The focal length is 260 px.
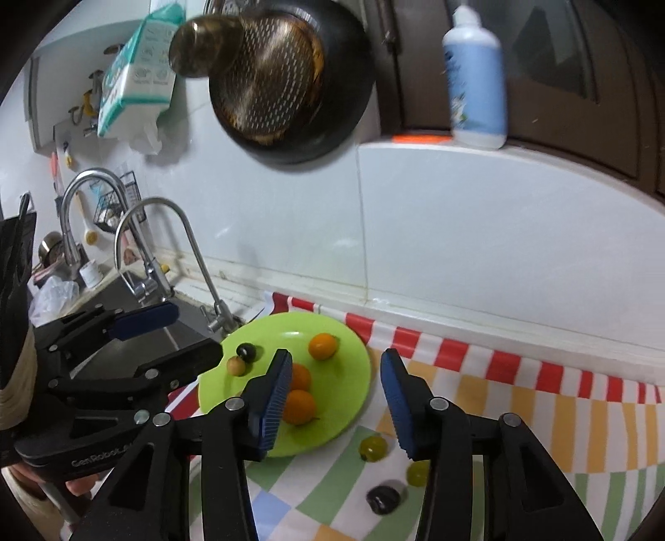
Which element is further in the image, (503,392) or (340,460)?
(503,392)

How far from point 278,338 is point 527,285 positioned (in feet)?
1.086

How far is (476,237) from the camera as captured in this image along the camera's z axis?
0.766 ft

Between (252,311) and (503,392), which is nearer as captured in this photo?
(503,392)

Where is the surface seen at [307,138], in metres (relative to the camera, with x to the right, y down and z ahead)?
(-0.029, -0.149, 0.228)

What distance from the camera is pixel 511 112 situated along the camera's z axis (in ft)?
0.607

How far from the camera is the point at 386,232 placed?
282 millimetres

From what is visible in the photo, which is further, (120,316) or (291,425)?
(291,425)

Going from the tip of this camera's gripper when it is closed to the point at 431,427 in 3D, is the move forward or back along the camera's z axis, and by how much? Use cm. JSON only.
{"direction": "back", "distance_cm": 6.8}

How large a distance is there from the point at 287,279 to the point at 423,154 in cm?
27.9

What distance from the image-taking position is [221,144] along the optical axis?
31.5 cm

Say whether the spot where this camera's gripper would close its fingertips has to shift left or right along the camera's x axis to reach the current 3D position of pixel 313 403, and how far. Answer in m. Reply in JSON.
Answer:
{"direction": "left", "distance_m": 0.025}

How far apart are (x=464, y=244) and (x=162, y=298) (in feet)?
2.059

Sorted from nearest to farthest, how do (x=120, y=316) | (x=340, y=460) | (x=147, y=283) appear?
(x=120, y=316) < (x=340, y=460) < (x=147, y=283)

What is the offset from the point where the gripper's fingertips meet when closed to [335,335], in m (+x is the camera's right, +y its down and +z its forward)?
(-0.003, 0.029, 0.208)

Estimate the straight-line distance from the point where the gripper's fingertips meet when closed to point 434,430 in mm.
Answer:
75

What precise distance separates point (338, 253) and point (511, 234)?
0.697 ft

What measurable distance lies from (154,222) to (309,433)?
26.24 inches

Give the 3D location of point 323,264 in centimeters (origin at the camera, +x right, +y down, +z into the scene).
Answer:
(-1.7, -3.0, 35.7)

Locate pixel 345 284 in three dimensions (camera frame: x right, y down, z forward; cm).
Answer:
(1.2, -0.2, 35.7)

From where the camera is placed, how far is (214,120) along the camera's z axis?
0.962ft

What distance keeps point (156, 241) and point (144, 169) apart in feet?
0.764

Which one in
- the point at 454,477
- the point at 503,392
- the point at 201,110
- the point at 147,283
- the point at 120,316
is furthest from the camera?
the point at 147,283

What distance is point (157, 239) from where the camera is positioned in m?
0.608

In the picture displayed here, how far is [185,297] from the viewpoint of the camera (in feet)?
1.685

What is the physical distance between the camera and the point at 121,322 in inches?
4.85

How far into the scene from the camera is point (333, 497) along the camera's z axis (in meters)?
0.179
